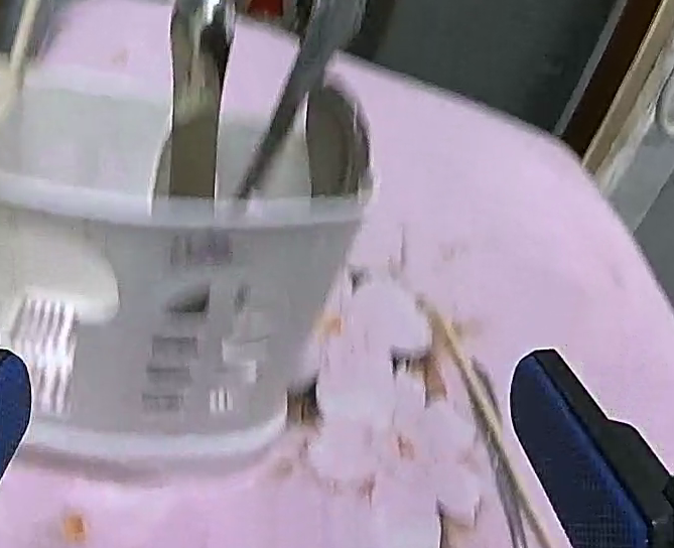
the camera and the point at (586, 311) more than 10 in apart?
yes
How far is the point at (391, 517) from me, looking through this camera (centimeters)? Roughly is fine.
The depth is 25 cm.
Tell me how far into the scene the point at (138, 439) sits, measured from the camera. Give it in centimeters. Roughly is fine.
It's 21 cm away.
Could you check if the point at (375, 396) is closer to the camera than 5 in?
no
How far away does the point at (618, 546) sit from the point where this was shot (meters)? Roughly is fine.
Looks like 0.07 m.
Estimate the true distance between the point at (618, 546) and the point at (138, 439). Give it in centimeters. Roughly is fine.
Estimated: 18 cm.
